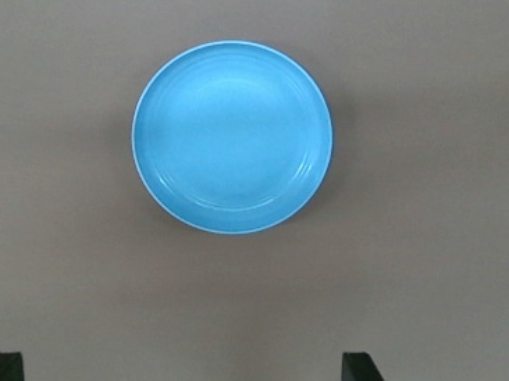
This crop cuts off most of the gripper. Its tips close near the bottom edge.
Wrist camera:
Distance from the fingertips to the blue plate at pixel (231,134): 39.3 centimeters.
